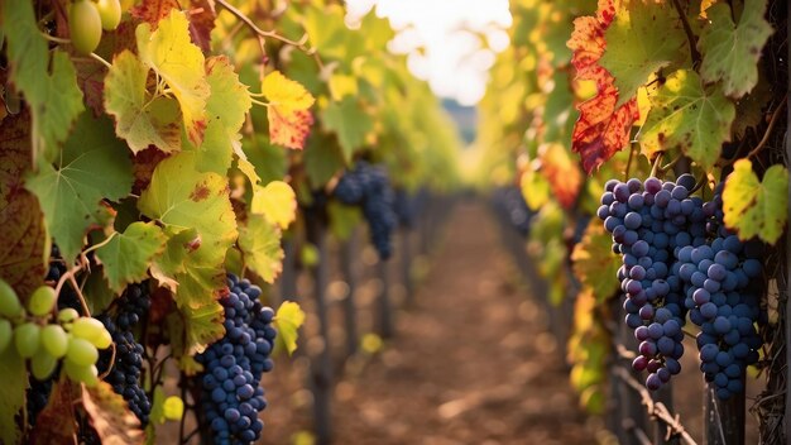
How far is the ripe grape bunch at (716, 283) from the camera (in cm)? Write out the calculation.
Edges: (715, 194), (727, 398)
Physical size ~ 14.2 cm
Size in pixels = sqrt((727 - 715)**2 + (398 - 194)**2) = 204 px
Focal length ~ 1530 px
Distance = focal length * physical size / size in pixels = 1530 * 14.2 / 204 = 106.5 cm
